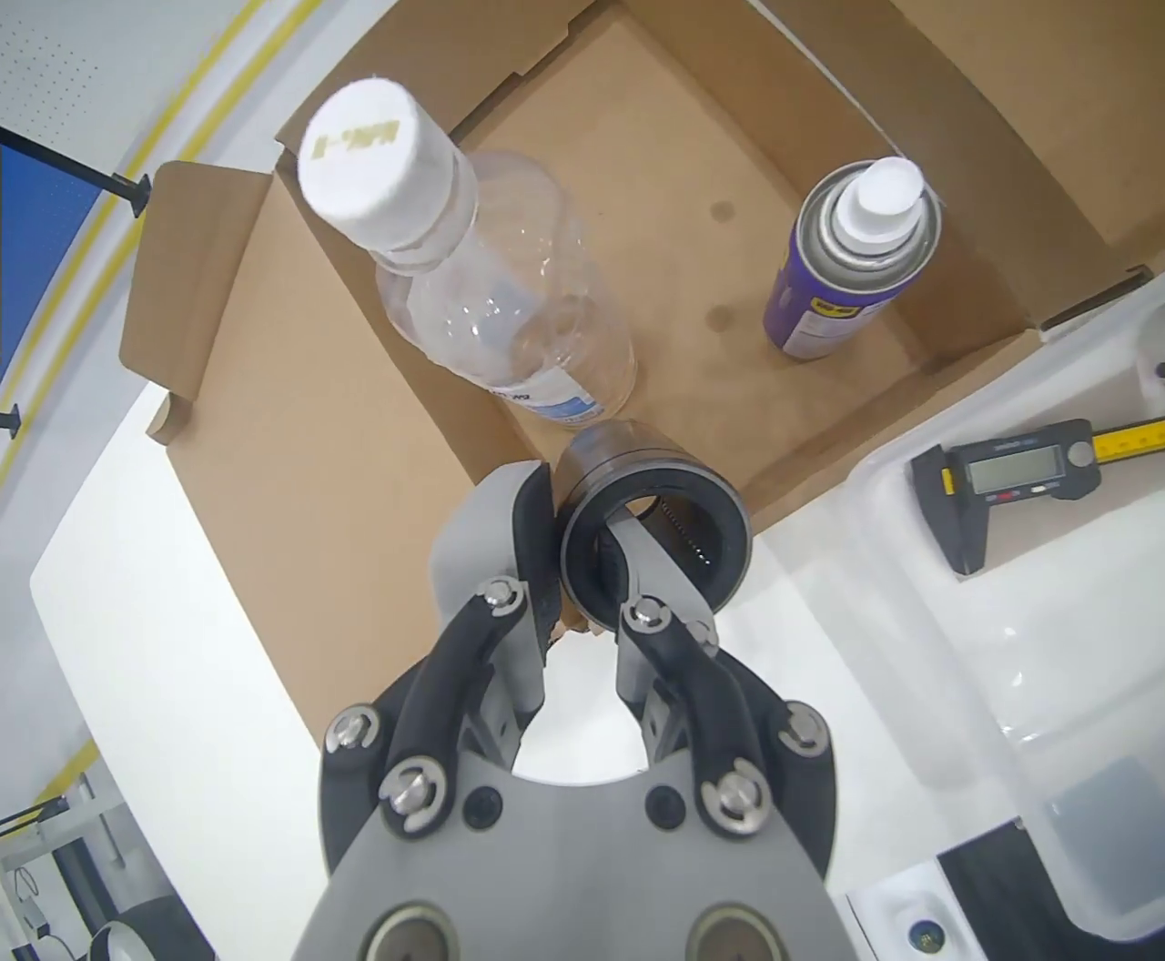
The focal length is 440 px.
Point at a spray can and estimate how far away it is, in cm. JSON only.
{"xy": [867, 228], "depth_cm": 12.1}
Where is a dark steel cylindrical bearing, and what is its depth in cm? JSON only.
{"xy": [612, 465], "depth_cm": 12.4}
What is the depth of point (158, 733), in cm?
39.8
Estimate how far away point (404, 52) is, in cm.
21.7
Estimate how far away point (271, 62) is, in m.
1.360
